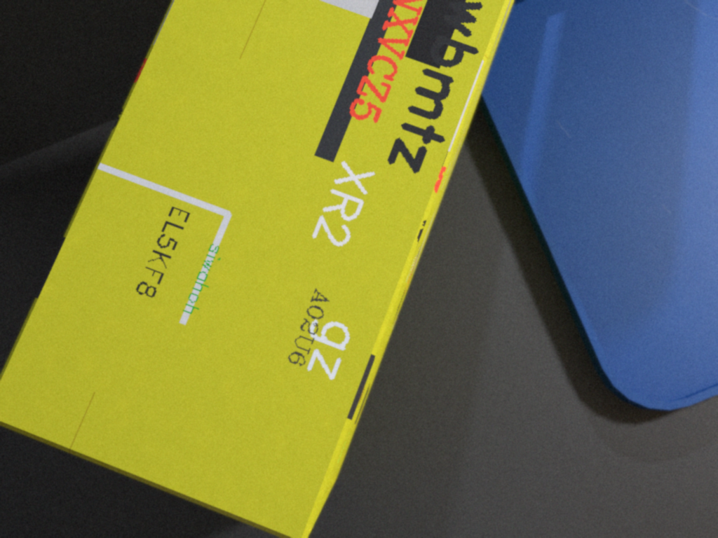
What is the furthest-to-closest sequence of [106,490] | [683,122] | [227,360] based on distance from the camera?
[683,122] > [106,490] > [227,360]

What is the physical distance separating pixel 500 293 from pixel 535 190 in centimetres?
4.8

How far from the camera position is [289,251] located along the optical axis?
15.3cm

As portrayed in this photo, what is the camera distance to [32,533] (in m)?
0.349

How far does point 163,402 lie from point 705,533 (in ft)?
0.920

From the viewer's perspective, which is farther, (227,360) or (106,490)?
(106,490)

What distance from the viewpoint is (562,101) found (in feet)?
1.248

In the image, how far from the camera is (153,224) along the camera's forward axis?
0.154 m

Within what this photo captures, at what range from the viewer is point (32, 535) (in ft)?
1.144

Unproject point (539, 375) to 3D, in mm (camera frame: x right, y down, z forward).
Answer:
(77, 45, 361)

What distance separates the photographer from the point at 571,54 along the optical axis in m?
0.385

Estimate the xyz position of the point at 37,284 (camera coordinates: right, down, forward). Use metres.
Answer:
(-0.140, 0.007, 0.368)

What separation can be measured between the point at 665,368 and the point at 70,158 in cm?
27.5

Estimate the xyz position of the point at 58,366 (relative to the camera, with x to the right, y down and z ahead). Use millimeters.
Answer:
(-53, 17, 149)

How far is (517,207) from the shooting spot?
37.4 cm

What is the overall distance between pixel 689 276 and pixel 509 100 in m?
0.110

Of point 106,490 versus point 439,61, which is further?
point 106,490

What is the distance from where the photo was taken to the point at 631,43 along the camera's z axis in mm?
386

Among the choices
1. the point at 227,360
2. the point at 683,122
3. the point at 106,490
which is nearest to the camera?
the point at 227,360

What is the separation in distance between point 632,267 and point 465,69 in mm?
232

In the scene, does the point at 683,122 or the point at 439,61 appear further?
the point at 683,122

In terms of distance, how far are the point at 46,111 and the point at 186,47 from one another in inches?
8.43

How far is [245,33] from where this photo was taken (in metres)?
0.161
